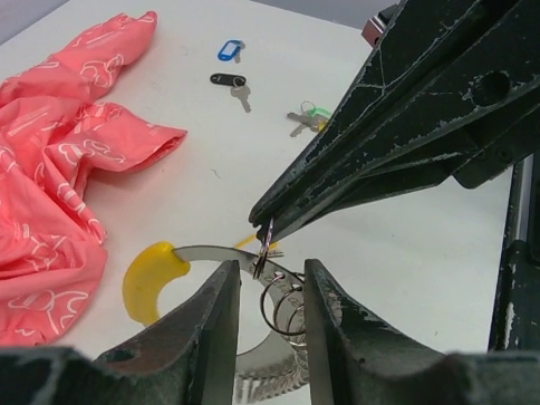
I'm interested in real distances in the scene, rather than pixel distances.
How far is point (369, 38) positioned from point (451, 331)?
293 mm

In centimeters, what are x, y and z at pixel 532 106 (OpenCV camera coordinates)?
(7.5, -2.7, 12.3)

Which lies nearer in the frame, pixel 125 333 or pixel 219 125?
pixel 125 333

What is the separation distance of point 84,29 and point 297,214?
0.645 metres

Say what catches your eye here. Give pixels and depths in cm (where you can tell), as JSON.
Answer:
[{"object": "keyring", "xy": [285, 312]}, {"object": "yellow plastic segment", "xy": [152, 279], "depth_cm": 17.5}]

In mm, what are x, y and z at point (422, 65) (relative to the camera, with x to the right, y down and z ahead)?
(40, -36, 114)

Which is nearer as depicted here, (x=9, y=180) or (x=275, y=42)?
(x=9, y=180)

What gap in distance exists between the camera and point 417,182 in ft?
0.539

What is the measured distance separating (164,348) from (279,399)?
28.9 cm

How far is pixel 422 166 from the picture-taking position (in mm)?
164

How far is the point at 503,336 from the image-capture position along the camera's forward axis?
14.70 inches

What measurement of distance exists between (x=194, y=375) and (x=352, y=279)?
0.356 meters

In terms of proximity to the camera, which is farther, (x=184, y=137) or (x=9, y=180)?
(x=184, y=137)

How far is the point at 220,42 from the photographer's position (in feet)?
2.110

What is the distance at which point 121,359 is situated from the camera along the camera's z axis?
0.230 ft

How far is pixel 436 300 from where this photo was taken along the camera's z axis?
394 mm

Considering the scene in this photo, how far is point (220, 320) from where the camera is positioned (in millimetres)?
95

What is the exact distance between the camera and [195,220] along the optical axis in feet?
1.449
